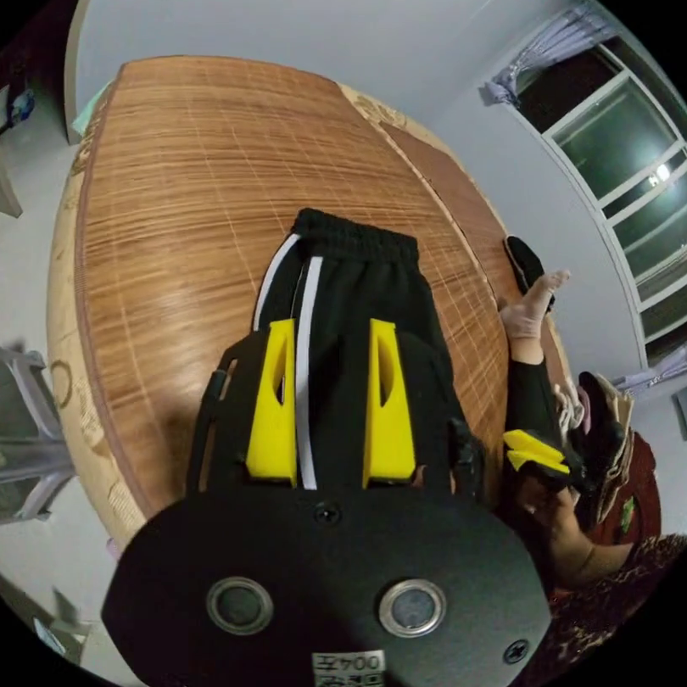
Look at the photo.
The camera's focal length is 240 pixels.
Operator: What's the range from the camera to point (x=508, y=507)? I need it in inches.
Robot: 18.0 in
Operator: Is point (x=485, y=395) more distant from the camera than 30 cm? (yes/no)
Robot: yes
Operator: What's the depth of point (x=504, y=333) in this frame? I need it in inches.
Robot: 26.3 in
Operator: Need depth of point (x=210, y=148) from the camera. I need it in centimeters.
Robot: 29.8 cm
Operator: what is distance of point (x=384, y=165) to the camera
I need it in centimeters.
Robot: 58.7 cm
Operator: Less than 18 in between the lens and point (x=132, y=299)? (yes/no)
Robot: yes
